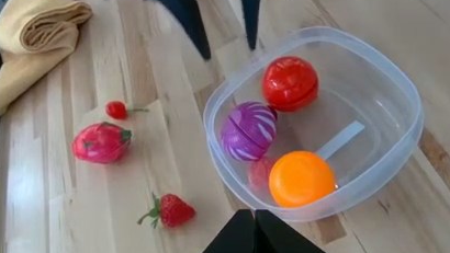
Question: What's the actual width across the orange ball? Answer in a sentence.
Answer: I'd put it at 5.0 centimeters.

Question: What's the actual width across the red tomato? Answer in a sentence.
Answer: I'd put it at 5.2 centimeters.

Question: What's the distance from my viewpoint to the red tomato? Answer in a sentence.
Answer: It's about 31.8 centimeters away.

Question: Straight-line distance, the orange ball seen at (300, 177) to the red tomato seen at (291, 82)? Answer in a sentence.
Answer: I'd say 9.4 centimeters.

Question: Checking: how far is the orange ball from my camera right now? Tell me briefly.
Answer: 27.5 centimeters, roughly.

